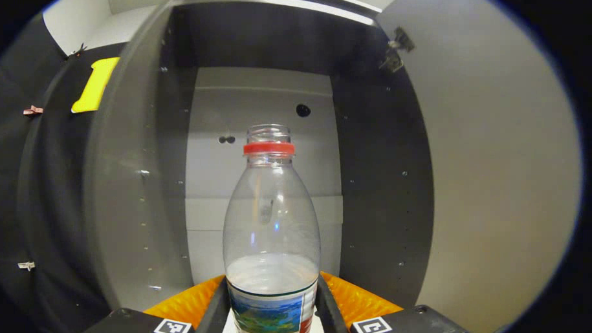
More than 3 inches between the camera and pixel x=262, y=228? yes
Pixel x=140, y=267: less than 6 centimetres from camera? no
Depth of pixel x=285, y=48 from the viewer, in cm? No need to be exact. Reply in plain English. Seen from the camera, pixel x=285, y=48 lies at a depth of 38 centimetres.
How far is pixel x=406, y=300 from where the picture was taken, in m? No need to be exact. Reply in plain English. From the viewpoint of this photo, pixel x=406, y=300 is 0.22 metres away.
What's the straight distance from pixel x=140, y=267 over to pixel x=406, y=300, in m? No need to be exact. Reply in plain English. A string stretched from pixel x=140, y=267 to pixel x=406, y=300 would measure 0.36 metres.
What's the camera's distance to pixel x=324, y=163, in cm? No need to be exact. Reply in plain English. From the viewpoint of this photo, pixel x=324, y=163 is 48 centimetres away.
